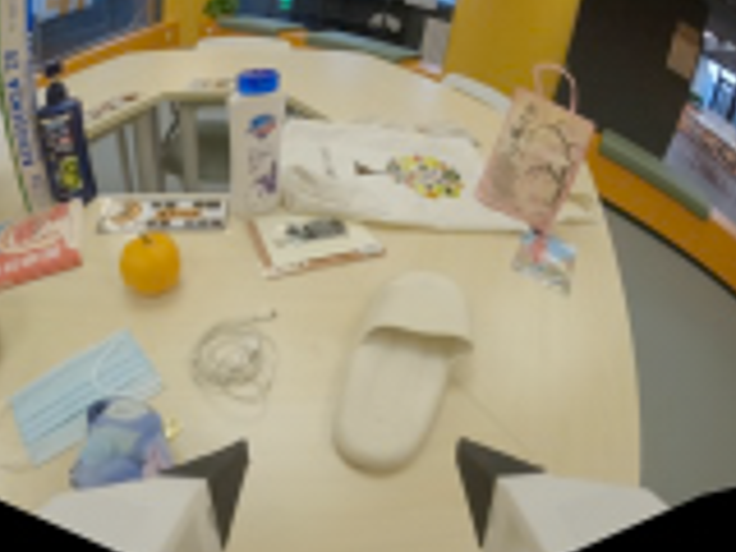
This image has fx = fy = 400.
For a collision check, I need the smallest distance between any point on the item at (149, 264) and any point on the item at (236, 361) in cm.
6.3
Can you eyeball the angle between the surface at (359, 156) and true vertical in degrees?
87
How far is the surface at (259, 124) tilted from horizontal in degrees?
87
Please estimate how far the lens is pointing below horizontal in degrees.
43
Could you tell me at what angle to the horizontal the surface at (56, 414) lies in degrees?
1
